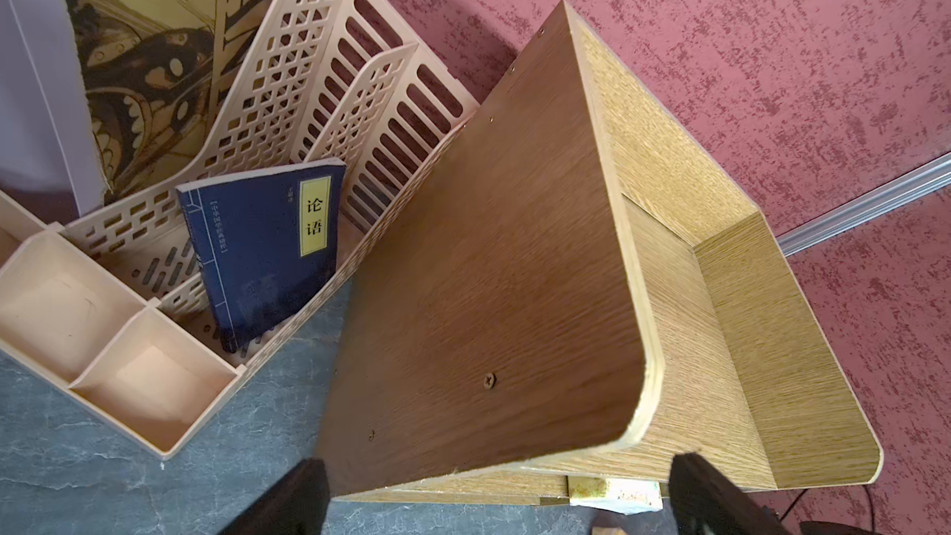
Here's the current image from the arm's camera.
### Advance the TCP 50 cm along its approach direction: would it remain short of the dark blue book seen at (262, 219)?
no

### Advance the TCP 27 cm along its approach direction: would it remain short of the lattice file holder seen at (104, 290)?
no

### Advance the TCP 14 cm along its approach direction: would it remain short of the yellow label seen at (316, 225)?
yes

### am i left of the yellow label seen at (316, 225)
no

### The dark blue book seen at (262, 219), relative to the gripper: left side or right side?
left

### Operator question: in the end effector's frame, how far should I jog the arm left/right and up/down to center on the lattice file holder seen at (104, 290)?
Go 32 cm to the left and 6 cm down.

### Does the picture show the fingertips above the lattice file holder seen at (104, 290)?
No.

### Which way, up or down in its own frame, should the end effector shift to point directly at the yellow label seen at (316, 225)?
For pointing at the yellow label seen at (316, 225), the required vertical shift in the tool frame is down.

